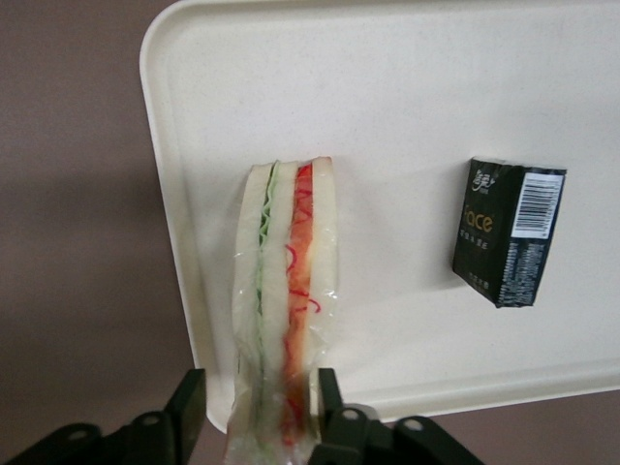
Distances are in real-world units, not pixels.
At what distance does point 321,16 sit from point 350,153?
7.5 centimetres

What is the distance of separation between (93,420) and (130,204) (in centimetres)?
15.7

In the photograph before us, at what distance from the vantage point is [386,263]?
24.7 cm

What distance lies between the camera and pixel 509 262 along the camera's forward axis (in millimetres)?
201

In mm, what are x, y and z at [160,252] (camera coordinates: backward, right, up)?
(-232, -94, -9)

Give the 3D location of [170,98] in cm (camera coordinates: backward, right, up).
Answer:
(-20.7, -7.9, 7.7)

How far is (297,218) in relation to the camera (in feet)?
0.55

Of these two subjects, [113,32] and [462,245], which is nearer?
[113,32]

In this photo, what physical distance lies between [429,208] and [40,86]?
9.18 inches

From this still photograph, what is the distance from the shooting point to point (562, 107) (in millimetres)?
229

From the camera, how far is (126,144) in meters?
0.21

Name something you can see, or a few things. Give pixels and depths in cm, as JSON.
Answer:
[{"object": "tray", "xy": [407, 97], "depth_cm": 22.0}, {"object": "sandwich", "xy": [286, 292], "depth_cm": 15.7}]

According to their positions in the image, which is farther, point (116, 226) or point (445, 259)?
point (445, 259)

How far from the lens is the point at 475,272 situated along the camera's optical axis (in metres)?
0.23

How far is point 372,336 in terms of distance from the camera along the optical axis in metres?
0.26

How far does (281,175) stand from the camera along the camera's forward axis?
185mm

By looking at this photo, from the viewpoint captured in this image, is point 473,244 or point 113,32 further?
point 473,244

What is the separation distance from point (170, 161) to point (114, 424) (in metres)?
0.19
